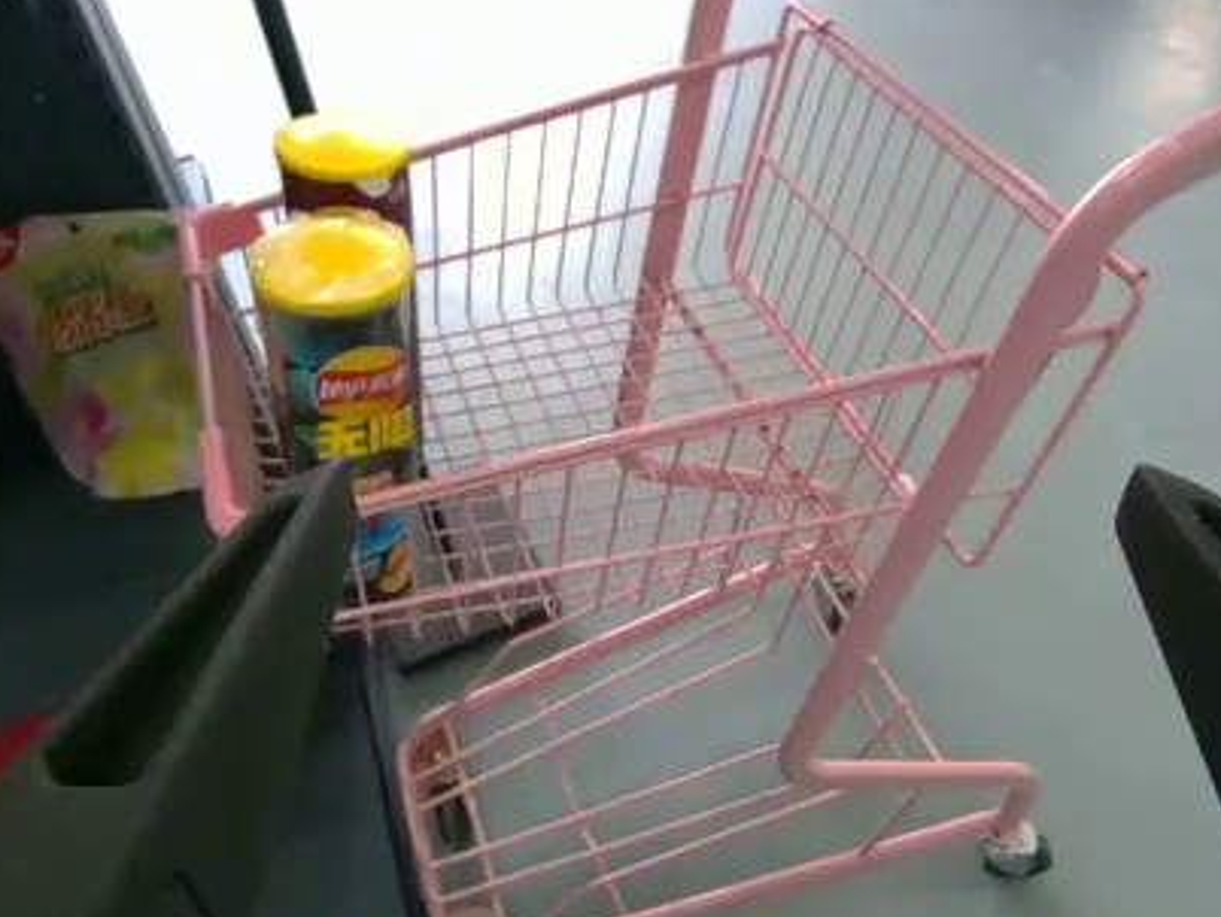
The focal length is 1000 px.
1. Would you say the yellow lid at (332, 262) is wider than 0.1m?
no
